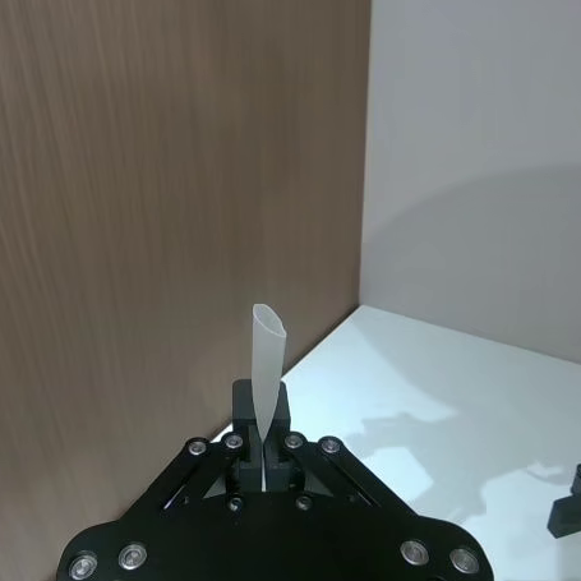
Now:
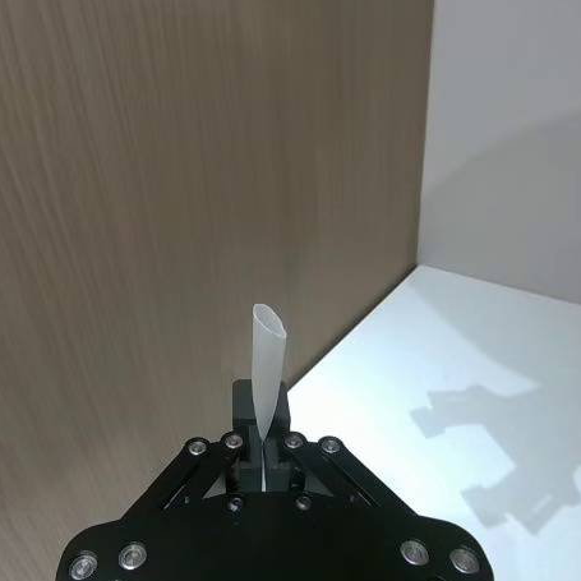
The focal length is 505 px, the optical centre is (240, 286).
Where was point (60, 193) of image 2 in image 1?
[38, 238]
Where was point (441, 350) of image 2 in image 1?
[375, 381]
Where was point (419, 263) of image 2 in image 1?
[361, 303]
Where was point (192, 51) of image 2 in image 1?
[154, 121]
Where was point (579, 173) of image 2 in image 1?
[491, 226]
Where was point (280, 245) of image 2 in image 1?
[230, 285]
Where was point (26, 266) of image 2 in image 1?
[5, 299]
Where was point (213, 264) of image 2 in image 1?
[169, 301]
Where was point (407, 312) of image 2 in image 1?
[348, 347]
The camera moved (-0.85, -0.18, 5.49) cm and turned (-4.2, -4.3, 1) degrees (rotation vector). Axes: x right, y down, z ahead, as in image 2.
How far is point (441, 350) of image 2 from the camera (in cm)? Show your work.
In image 1: (375, 381)
Lens distortion: small
Without the rotation = (375, 381) rotated by (4.2, 4.3, -1) degrees = (416, 342)
Disparity in x = 416 − 441 = -25 px
Pixels from centre = 416 − 240 = 176 px
Depth = (focal length × move right − pixels from centre × move ahead) / disparity = (505 × (-0.85) − 176 × 5.49) / (-25) = (-429.25 − 966.24) / (-25) = -1395.49 / (-25) = 55.8 cm
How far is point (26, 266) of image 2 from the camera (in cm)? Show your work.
In image 1: (5, 299)
Lens distortion: small
Without the rotation = (5, 299) rotated by (4.2, 4.3, -1) degrees = (49, 266)
Disparity in x = 49 − 26 = 23 px
Pixels from centre = 49 − 240 = -191 px
Depth = (focal length × move right − pixels from centre × move ahead) / disparity = (505 × (-0.85) − (-191) × 5.49) / 23 = (-429.25 − (-1048.59)) / 23 = 619.34 / 23 = 26.9 cm
